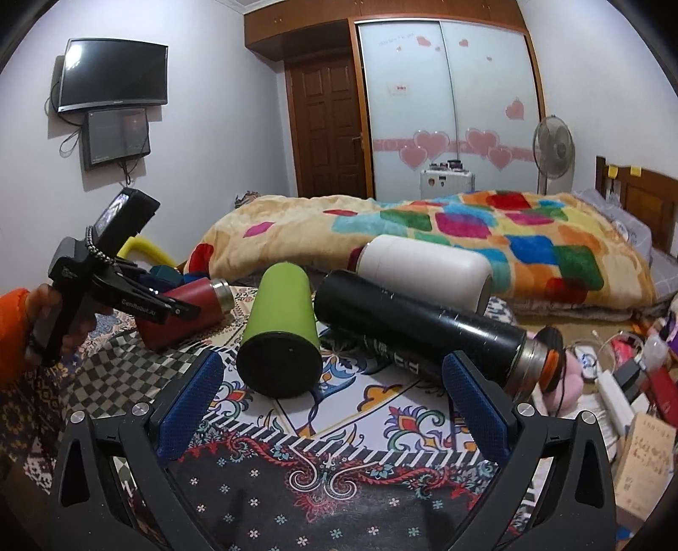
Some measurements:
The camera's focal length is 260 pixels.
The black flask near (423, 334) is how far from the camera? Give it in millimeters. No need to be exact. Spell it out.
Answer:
One hundred seventy-four millimetres.
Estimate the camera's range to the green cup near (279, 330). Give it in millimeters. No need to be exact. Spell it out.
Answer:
One hundred seventy-four millimetres.
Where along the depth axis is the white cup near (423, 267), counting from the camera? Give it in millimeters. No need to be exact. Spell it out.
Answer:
Two hundred thirty-one millimetres.
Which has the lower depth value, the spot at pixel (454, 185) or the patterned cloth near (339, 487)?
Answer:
The patterned cloth near (339, 487).
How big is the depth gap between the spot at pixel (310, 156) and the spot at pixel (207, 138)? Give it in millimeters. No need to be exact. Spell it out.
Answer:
One thousand one hundred twenty-two millimetres.
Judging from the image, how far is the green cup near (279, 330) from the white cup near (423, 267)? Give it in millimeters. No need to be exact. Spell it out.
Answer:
One hundred forty millimetres.
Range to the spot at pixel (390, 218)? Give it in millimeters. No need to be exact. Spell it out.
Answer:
Six hundred sixty-one millimetres.
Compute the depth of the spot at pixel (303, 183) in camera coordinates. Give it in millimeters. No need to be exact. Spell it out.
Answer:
Two thousand eight hundred eight millimetres.
